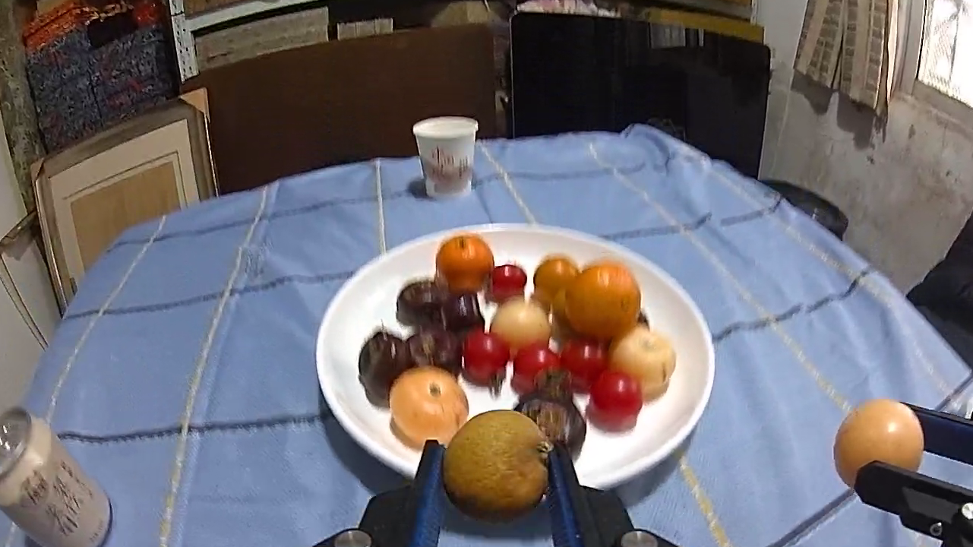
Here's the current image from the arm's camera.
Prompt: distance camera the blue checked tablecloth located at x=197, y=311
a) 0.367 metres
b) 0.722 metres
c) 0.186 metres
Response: a

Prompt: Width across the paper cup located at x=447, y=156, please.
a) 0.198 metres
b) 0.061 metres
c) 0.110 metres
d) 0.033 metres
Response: b

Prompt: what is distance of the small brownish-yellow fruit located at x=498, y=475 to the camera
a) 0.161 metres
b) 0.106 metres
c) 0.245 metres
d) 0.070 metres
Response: b

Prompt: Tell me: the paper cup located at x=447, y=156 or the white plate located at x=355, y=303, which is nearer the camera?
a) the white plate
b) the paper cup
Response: a

